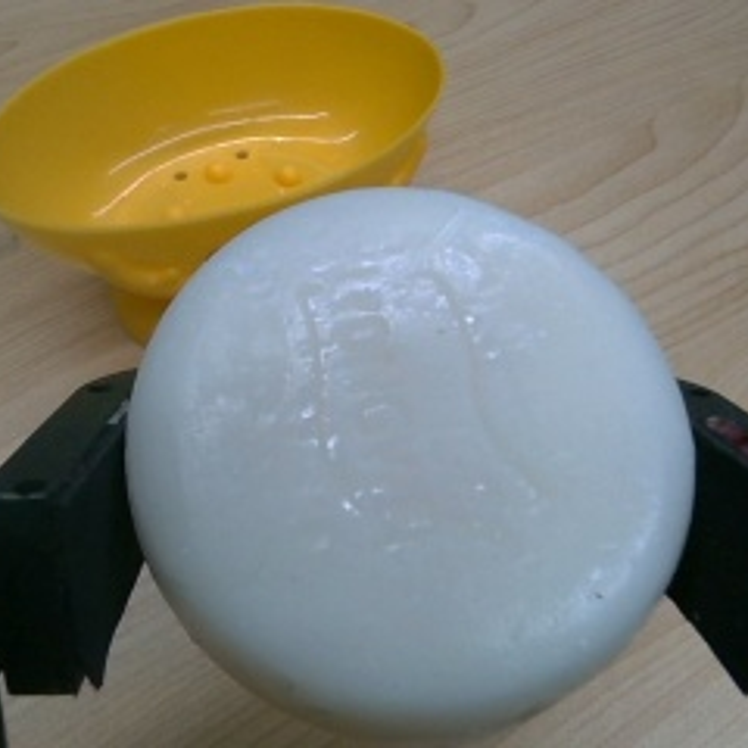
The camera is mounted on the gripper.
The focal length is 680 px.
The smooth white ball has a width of 0.05 meters.
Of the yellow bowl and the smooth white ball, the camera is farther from the yellow bowl.
